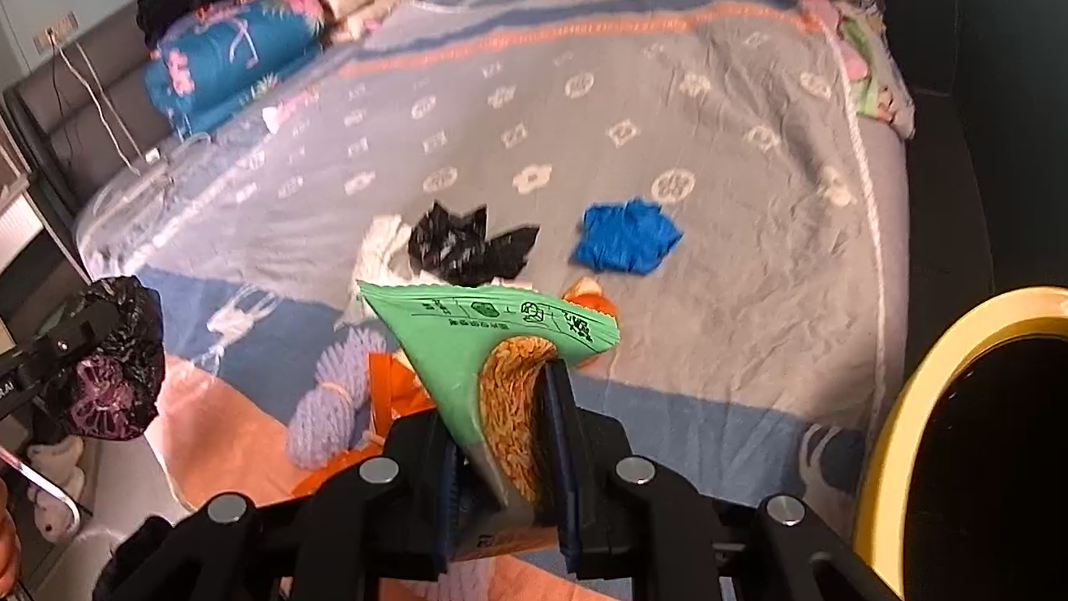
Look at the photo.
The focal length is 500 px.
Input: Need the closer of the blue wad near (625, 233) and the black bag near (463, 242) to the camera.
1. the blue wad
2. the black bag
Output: 1
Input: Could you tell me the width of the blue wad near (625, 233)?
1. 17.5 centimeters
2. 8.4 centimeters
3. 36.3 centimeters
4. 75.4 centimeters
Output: 2
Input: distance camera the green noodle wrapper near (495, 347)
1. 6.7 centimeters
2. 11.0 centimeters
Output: 2
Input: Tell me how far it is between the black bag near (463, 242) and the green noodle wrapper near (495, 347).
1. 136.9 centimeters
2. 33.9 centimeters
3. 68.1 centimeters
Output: 2
